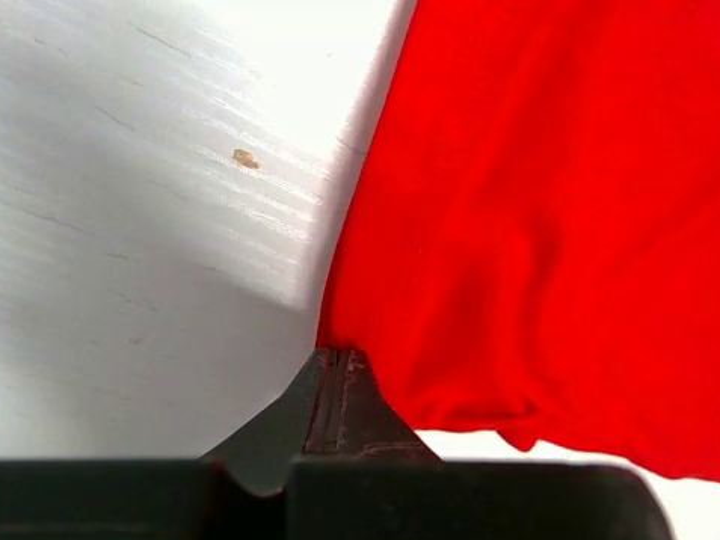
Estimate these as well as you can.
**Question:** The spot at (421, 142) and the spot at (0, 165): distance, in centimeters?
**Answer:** 9.2 cm.

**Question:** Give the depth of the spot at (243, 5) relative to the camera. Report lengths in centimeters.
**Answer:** 12.1 cm.

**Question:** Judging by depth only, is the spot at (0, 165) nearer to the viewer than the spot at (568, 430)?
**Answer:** Yes.

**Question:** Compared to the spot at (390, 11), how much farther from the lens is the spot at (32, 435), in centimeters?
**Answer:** 2.7 cm.

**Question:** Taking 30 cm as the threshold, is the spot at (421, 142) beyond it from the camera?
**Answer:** No.

